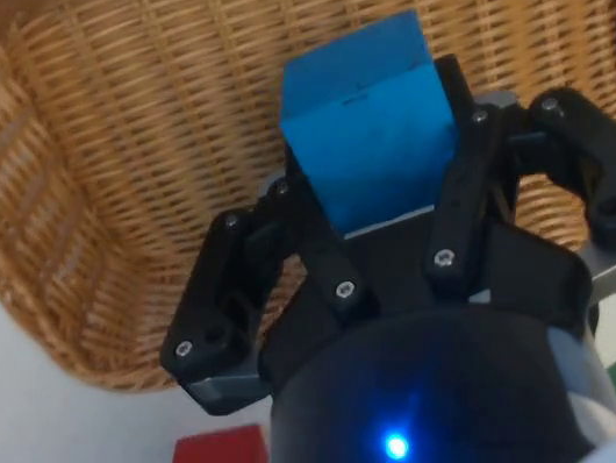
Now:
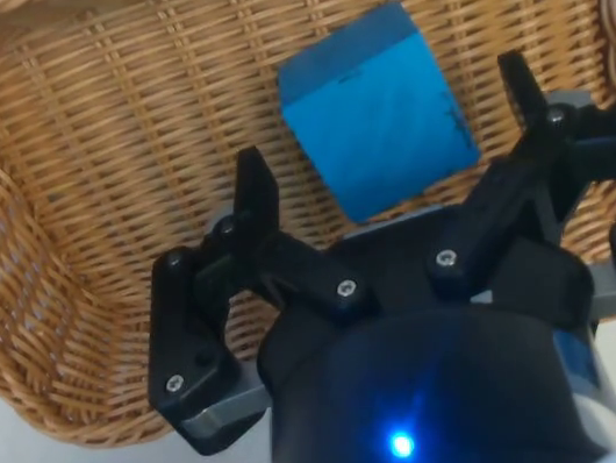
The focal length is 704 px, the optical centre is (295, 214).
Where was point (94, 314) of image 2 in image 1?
[122, 267]
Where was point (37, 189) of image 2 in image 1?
[73, 143]
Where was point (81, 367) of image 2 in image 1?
[110, 316]
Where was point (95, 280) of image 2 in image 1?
[124, 234]
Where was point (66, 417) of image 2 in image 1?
[95, 362]
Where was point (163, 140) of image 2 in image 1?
[193, 98]
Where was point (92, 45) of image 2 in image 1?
[130, 5]
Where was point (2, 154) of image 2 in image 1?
[41, 108]
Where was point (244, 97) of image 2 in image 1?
[271, 58]
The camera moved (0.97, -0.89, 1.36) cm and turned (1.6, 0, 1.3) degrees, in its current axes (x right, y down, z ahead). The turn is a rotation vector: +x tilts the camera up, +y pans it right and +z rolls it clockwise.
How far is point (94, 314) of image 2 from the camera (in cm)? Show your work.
In image 1: (122, 267)
Lens distortion: small
Corrected for the turn = (122, 267) rotated by (-1.6, 0, -1.3) degrees = (123, 291)
Shift in x = 123 - 94 = 29 px
Pixels from centre = 123 - 295 = -172 px
Depth = (focal length * move right - pixels from centre * move ahead) / shift = (704 * 0.97 - (-172) * 1.36) / 29 = (682.88 - (-233.92)) / 29 = 916.8 / 29 = 31.6 cm
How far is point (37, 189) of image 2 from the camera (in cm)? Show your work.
In image 1: (73, 143)
Lens distortion: small
Corrected for the turn = (73, 143) rotated by (-1.6, 0, -1.3) degrees = (72, 168)
Shift in x = 72 - 37 = 35 px
Pixels from centre = 72 - 295 = -223 px
Depth = (focal length * move right - pixels from centre * move ahead) / shift = (704 * 0.97 - (-223) * 1.36) / 35 = (682.88 - (-303.28)) / 35 = 986.16 / 35 = 28.2 cm
